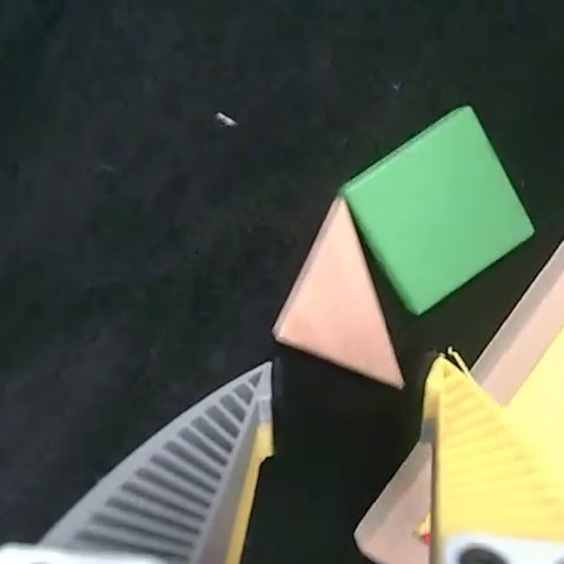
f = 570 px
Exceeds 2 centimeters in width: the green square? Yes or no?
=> yes
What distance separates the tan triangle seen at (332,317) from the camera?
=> The distance between the lens and the tan triangle seen at (332,317) is 14.2 centimeters.
